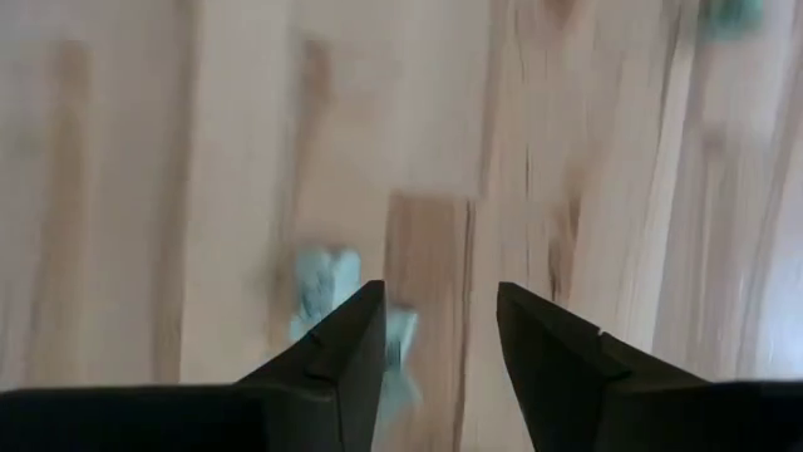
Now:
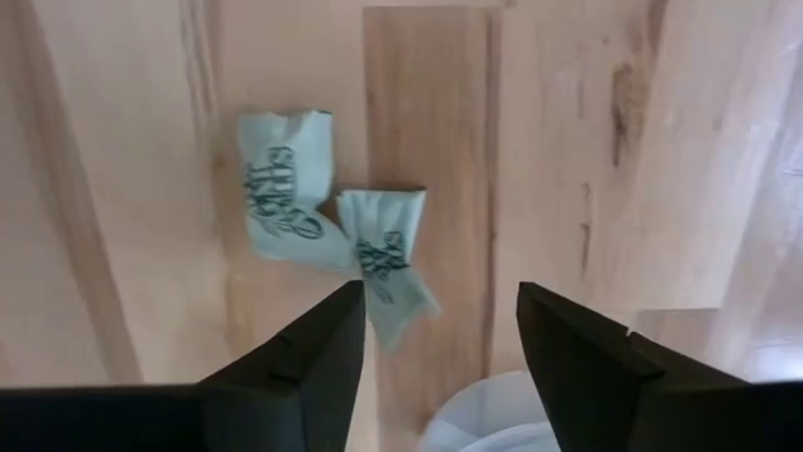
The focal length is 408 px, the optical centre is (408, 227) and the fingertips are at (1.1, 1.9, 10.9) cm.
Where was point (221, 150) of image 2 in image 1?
[282, 268]
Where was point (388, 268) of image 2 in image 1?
[388, 364]
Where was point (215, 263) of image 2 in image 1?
[259, 349]
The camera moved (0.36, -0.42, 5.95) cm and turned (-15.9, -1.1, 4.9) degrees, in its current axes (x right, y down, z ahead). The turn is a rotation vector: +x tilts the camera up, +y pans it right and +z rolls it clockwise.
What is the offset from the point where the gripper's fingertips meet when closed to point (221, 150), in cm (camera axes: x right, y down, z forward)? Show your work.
Match in image 1: (282, 268)
Lens distortion: small
Without the rotation = (282, 268) rotated by (15.9, 1.1, -4.9) degrees = (289, 165)
Parallax in x = 289 - 221 = 68 px
Pixels from centre = 289 - 408 = -119 px
Depth = (focal length * move right - pixels from centre * move ahead) / parallax = (408 * 0.36 - (-119) * 5.95) / 68 = (146.88 - (-708.05)) / 68 = 854.93 / 68 = 12.6 cm
Right of the camera = (x - centre x) * depth / focal length = (221 - 408) * 12.6 / 408 = -5.8 cm
Down from the camera = (y - centre y) * depth / focal length = (150 - 227) * 12.6 / 408 = -2.4 cm
Offset = (right, down, depth) - fingertips = (-5.8, -2.4, 12.6) - (1.1, 1.9, 10.9) = (-6.9, -4.3, 1.7) cm
Between the fingers? no
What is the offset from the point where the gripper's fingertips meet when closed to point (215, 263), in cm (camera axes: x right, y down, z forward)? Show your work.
Match in image 1: (259, 349)
Lens distortion: small
Without the rotation = (259, 349) rotated by (15.9, 1.1, -4.9) degrees = (280, 243)
Parallax in x = 280 - 215 = 65 px
Pixels from centre = 280 - 408 = -128 px
Depth = (focal length * move right - pixels from centre * move ahead) / parallax = (408 * 0.36 - (-128) * 5.95) / 65 = (146.88 - (-761.6)) / 65 = 908.48 / 65 = 14.0 cm
Right of the camera = (x - centre x) * depth / focal length = (215 - 408) * 14.0 / 408 = -6.6 cm
Down from the camera = (y - centre y) * depth / focal length = (263 - 227) * 14.0 / 408 = 1.2 cm
Offset = (right, down, depth) - fingertips = (-6.6, 1.2, 14.0) - (1.1, 1.9, 10.9) = (-7.7, -0.7, 3.1) cm
Between the fingers? no
